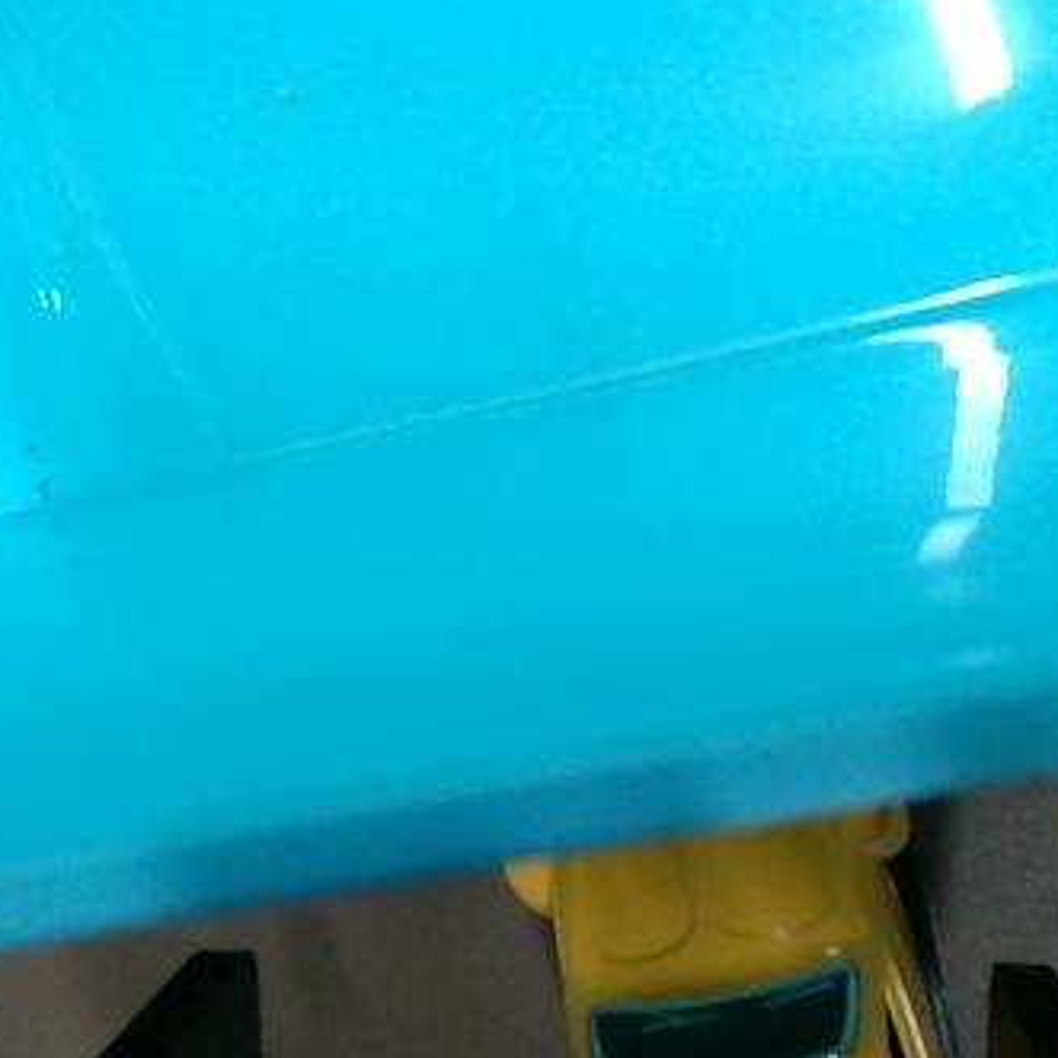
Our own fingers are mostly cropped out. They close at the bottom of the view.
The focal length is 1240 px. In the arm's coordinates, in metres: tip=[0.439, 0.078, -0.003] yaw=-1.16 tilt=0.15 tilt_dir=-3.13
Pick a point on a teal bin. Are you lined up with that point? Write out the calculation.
Teal bin: pixel (631, 266)
Going straight down, the gripper lands at: (625, 1031)
Gap right in the picture ≈ 0.004 m
Gap up in the picture ≈ 0.099 m
Picture right, in the arm's axes = (cos(yaw), sin(yaw)) = (cos(-1.16), sin(-1.16)) = (0.399, -0.917)
Picture up, in the arm's axes = (-sin(yaw), cos(yaw)) = (0.917, 0.399)
Move = gap right × picture right + gap up × picture up = 0.004 × (0.399, -0.917) + 0.099 × (0.917, 0.399) = (0.092, 0.036) m
Target = tip + move = (0.439, 0.078) + (0.092, 0.036) = (0.531, 0.114) m
Distance to move = √(0.092² + 0.036²) = 0.099 m
Lined up (within 0.02 m)? 0.099 ≥ 0.02, so no
